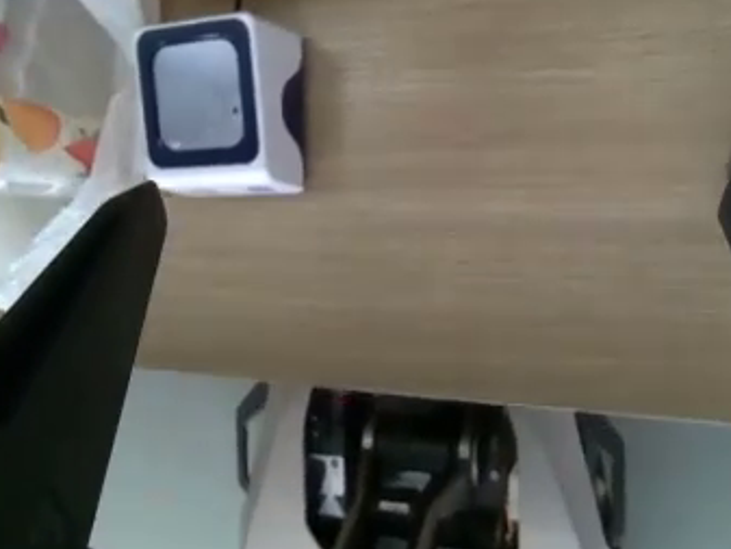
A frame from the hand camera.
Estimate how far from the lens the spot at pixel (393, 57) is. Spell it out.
Four hundred forty-four millimetres.
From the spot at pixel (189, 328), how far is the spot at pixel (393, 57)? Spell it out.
Two hundred thirty-six millimetres.
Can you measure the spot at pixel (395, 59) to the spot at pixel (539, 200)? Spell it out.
One hundred twenty-eight millimetres.
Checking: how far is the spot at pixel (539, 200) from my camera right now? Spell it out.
Four hundred sixteen millimetres.
